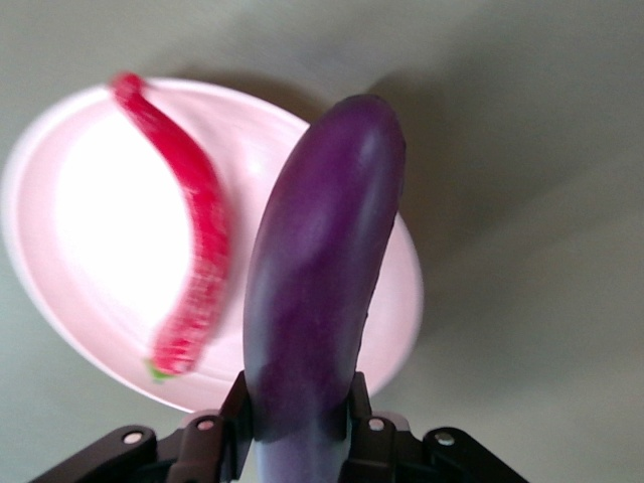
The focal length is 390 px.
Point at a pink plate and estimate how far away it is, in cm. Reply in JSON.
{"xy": [97, 228], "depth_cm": 19.7}
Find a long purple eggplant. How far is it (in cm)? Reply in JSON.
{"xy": [327, 220], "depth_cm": 9.7}
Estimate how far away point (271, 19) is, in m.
0.14
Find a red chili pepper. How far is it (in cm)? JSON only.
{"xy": [182, 334], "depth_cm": 21.2}
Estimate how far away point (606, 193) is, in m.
0.16
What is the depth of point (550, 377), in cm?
21.5
